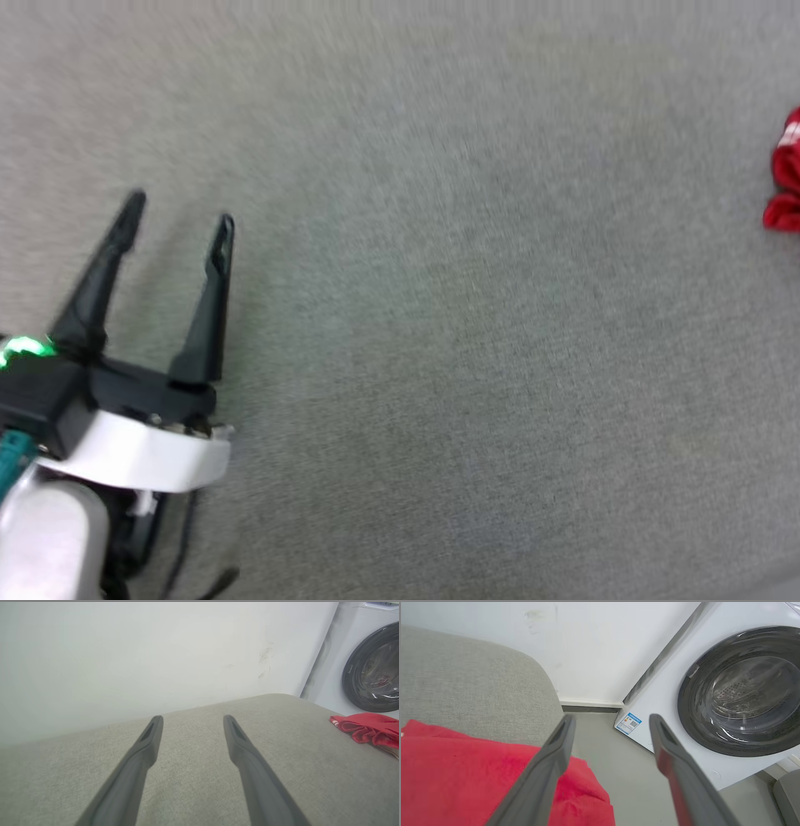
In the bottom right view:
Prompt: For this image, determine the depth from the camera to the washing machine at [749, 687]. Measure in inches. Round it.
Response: 23 in.

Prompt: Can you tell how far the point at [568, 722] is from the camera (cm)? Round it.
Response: 10 cm.

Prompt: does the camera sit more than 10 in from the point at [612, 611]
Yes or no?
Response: Yes.

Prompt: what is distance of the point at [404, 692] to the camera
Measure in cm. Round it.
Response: 20 cm.

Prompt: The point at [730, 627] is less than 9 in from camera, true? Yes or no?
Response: No.

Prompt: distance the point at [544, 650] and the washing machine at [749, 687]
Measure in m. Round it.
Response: 0.67 m.

